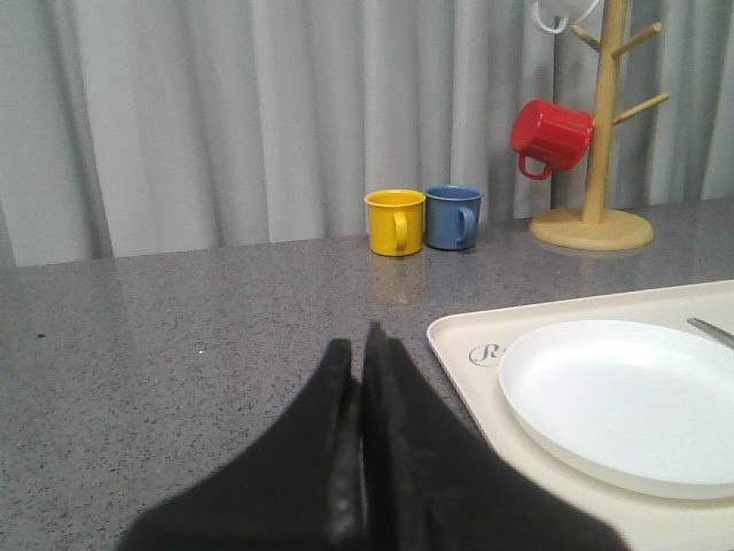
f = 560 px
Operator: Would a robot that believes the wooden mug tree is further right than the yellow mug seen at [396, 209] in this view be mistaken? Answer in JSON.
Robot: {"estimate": "no"}
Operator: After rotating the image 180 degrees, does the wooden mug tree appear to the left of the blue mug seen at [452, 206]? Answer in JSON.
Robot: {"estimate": "yes"}
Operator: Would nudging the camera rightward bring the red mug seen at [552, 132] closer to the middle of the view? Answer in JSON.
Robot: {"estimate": "yes"}
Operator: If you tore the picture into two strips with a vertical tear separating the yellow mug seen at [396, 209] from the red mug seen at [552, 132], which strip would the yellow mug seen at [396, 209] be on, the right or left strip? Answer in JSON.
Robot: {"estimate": "left"}
